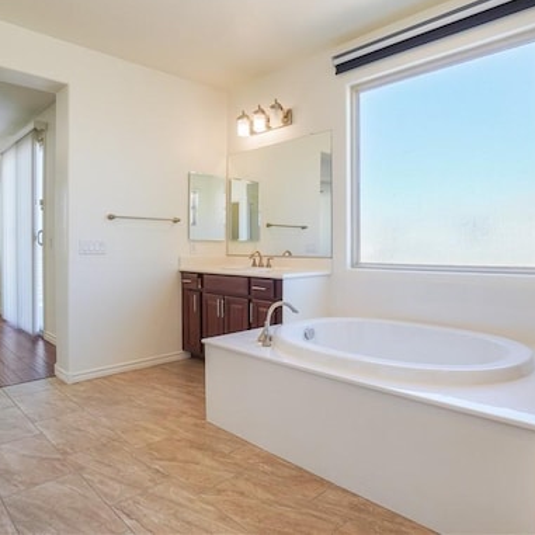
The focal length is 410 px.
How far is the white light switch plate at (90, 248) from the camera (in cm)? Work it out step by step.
Opposite edges: (78, 247), (106, 247)
Physical size: about 21.7 cm
Size in pixels = 106 - 78 = 28 px
Distance = focal length * physical size / size in pixels = 410 * 21.7 / 28 = 317.8 cm
